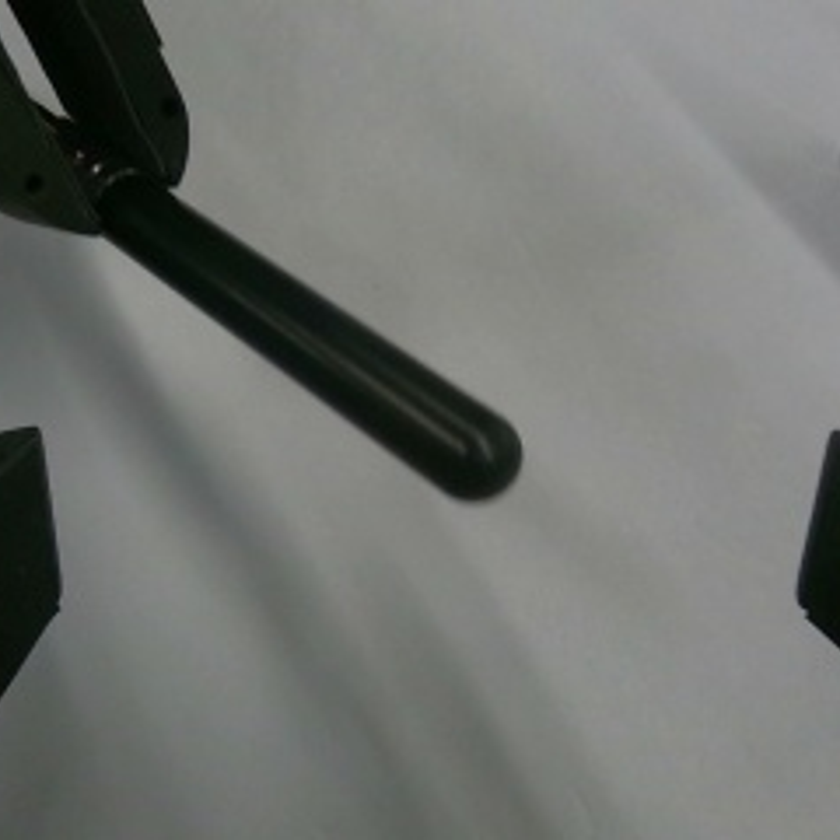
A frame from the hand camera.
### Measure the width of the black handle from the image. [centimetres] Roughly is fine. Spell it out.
One centimetre.

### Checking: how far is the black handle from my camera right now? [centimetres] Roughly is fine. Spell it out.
Nine centimetres.

